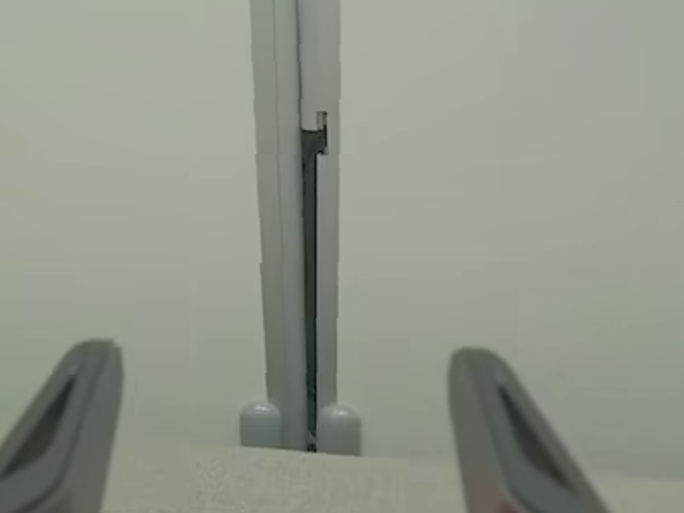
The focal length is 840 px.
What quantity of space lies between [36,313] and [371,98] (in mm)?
357

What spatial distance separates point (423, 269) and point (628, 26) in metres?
0.23

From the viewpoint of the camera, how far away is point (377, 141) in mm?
651

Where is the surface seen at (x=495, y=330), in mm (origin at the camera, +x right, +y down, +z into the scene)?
(123, 60, 682)

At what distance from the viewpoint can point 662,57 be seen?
602 millimetres

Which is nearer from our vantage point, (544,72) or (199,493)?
(199,493)

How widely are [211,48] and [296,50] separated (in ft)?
0.21

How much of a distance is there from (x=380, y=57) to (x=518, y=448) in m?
0.56

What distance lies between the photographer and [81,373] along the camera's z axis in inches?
3.78

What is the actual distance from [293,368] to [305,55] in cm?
26.4

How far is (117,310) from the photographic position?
0.73 meters

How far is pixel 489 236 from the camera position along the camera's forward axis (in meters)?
0.66

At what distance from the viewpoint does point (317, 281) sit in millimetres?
699

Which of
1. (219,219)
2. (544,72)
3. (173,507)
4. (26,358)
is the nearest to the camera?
(173,507)

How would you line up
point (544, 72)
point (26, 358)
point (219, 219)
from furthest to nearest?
point (26, 358) > point (219, 219) > point (544, 72)

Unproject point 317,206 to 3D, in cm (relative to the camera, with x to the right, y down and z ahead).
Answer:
(-2.1, -4.1, 67.9)

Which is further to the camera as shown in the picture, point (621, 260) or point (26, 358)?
point (26, 358)

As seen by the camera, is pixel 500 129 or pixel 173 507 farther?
pixel 500 129

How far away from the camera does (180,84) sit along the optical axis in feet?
2.16

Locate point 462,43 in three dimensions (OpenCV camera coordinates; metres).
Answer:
(0.085, -0.153, 0.619)

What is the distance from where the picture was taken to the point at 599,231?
2.121 ft

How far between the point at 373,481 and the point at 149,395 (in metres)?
0.39

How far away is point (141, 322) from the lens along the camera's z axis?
28.65 inches
